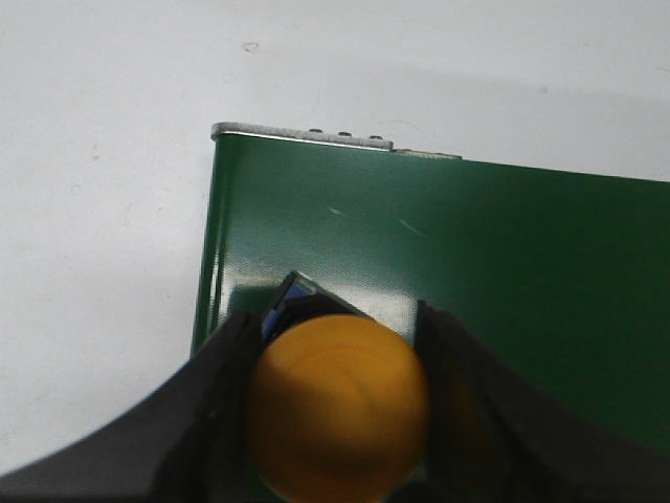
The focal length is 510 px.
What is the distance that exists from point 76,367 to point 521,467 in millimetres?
262

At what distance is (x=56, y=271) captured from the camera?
27.7 centimetres

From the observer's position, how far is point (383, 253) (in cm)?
22.8

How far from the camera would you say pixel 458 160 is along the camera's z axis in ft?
0.779

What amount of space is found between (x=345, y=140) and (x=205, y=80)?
0.116m

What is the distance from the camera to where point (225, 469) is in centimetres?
9.0

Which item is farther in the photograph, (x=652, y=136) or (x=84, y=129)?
(x=652, y=136)

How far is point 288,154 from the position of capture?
0.229 meters

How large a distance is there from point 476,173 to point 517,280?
0.170 feet

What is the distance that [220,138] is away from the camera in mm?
229

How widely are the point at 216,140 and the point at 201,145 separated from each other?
0.224ft

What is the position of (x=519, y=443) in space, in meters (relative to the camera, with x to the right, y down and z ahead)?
(0.025, 0.029, 0.069)

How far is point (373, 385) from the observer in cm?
10.4

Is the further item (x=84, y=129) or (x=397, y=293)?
(x=84, y=129)

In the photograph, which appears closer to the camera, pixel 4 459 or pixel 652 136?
pixel 4 459

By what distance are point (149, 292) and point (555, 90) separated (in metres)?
0.272

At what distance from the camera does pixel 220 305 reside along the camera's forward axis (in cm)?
21.8

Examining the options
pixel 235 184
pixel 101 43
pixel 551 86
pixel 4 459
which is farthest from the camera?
pixel 551 86

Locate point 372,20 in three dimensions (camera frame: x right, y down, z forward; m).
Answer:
(0.022, -0.128, 0.319)

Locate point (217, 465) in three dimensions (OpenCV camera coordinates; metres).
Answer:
(-0.019, 0.039, 0.084)

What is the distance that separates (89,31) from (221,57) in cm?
7.6

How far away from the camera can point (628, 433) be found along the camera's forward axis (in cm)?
22.6

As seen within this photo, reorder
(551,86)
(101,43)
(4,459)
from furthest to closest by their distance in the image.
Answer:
(551,86) > (101,43) > (4,459)
